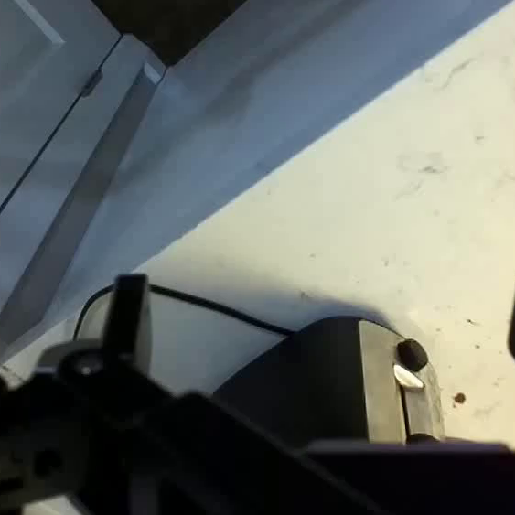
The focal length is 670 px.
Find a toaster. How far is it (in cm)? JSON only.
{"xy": [316, 386], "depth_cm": 55.5}
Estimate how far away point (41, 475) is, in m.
0.115
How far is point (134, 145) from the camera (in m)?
1.209
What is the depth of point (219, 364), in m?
0.686
